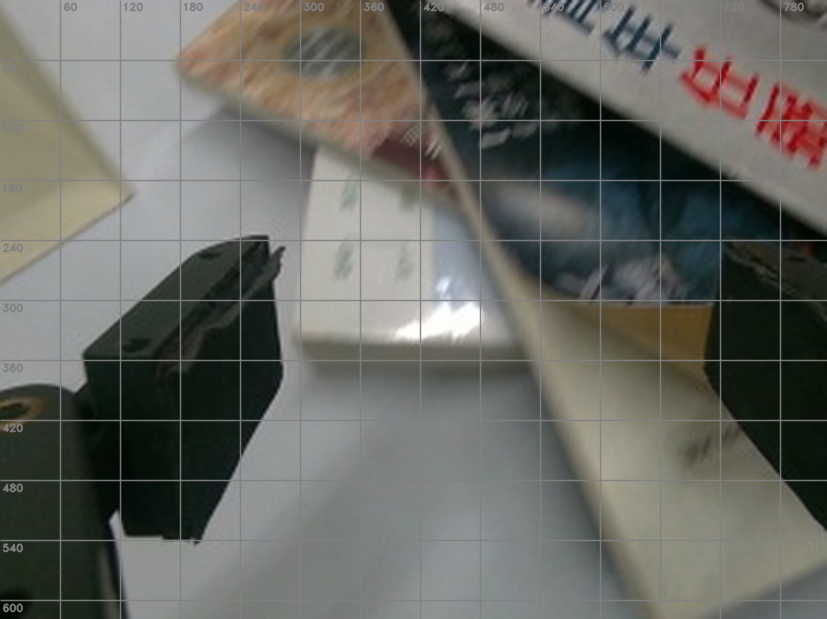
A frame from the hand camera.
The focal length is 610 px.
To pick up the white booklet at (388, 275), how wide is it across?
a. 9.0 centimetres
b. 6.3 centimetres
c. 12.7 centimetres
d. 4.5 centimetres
d.

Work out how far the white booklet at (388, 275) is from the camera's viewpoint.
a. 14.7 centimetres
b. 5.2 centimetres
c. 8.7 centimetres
a.

